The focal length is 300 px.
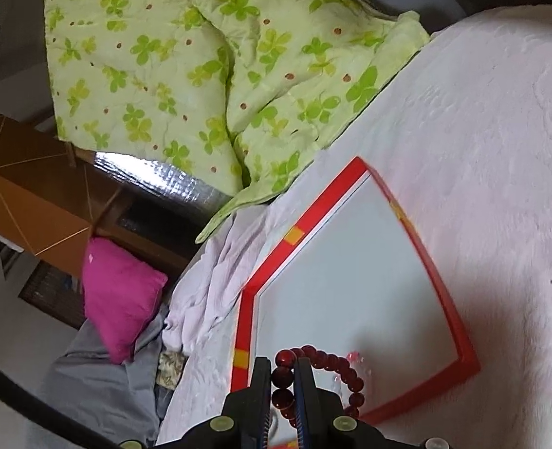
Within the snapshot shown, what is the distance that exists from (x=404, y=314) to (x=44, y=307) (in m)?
4.992

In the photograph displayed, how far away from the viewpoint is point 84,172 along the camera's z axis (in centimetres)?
107.6

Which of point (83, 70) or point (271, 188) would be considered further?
point (83, 70)

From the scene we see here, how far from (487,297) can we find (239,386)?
288mm

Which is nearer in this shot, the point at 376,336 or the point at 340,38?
the point at 376,336

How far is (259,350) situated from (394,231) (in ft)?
0.756

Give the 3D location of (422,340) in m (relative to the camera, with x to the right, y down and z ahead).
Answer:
(0.099, 0.073, 0.172)

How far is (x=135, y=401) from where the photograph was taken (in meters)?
0.717

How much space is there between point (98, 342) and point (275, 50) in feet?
3.789

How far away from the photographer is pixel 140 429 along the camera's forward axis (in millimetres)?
657

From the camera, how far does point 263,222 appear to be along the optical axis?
0.636m

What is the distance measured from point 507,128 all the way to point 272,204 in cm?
49.7

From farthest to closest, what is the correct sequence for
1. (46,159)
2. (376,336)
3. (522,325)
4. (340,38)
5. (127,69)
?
(46,159) > (127,69) > (340,38) > (376,336) > (522,325)

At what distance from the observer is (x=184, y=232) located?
46.45 inches

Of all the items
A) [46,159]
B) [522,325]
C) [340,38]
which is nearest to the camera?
[522,325]

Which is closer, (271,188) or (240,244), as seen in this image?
(240,244)

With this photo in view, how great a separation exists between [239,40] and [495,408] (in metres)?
0.894

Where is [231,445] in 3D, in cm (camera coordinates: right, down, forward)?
(-1.3, 6.0, 6.5)

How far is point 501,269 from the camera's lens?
0.153m

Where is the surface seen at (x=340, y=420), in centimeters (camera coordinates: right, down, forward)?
(1.9, 5.5, 7.0)

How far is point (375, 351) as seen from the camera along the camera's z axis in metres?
0.201

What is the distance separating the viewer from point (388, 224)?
0.268m

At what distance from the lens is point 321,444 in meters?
0.062
